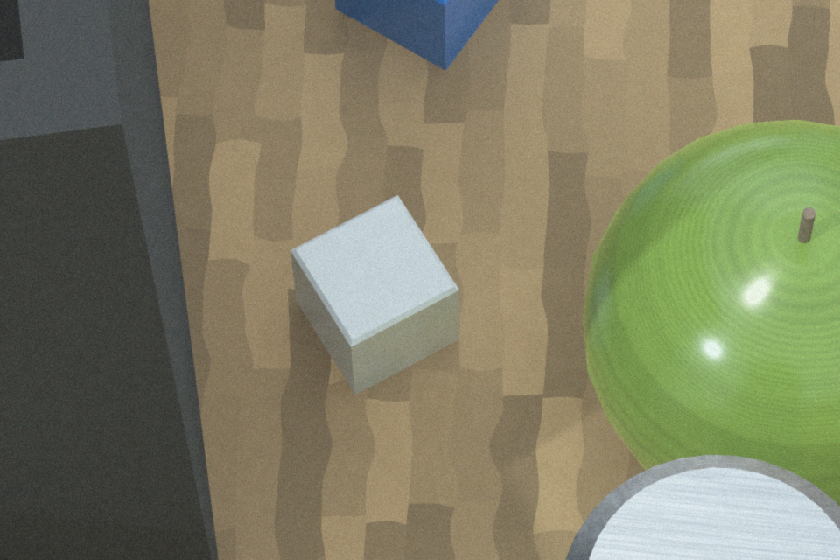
the cube near column 376, row 294 depth beyond the surface at column 117, row 260:
165 mm
measured depth of the surface at column 772, row 109:
710 mm
straight-line distance the cube near column 376, row 294 to the surface at column 26, row 50:
207 mm
the surface at column 343, row 158 depth estimate:
706 mm
